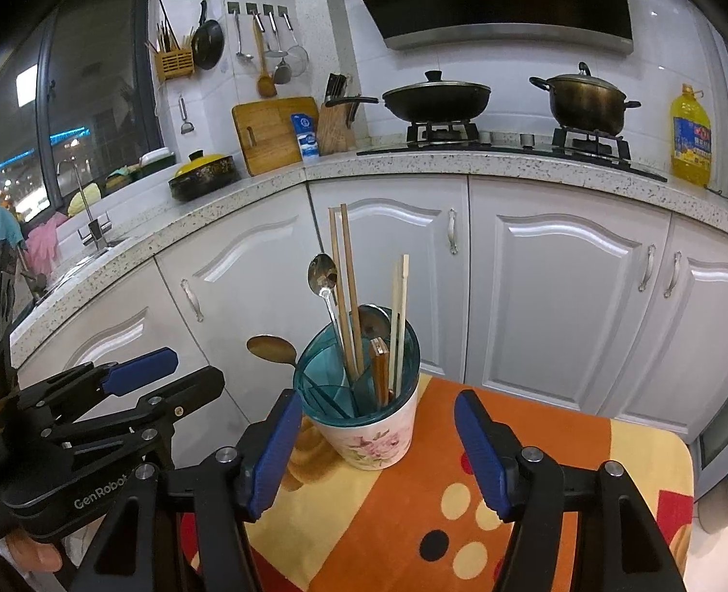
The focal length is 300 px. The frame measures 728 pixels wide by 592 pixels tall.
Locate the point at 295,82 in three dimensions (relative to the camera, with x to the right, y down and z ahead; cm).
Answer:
(-28.6, -88.9, 97.7)

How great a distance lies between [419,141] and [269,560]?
1022mm

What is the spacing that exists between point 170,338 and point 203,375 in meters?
0.523

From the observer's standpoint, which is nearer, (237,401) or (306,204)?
(237,401)

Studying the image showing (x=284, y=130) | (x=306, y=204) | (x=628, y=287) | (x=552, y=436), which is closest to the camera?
(x=552, y=436)

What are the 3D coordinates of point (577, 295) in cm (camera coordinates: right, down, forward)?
(46.3, -1.0, 52.7)

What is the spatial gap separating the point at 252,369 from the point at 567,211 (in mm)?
834

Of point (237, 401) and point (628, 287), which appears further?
point (237, 401)

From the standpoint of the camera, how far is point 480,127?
934 millimetres

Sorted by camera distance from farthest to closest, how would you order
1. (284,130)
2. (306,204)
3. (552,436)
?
(284,130) → (306,204) → (552,436)

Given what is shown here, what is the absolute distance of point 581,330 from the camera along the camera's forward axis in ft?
1.824

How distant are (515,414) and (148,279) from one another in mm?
664

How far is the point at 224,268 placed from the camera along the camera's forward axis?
0.635 m

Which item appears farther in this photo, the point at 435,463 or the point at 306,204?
the point at 306,204

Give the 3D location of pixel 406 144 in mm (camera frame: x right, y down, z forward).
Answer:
(124, -466, 820)

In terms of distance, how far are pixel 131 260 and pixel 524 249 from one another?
0.779 m

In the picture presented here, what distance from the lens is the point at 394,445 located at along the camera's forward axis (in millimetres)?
263

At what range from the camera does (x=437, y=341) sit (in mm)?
844

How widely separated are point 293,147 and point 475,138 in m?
0.653

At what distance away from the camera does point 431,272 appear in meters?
0.731

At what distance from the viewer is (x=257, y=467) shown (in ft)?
0.224

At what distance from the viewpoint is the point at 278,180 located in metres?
0.687

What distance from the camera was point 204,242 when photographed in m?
0.577
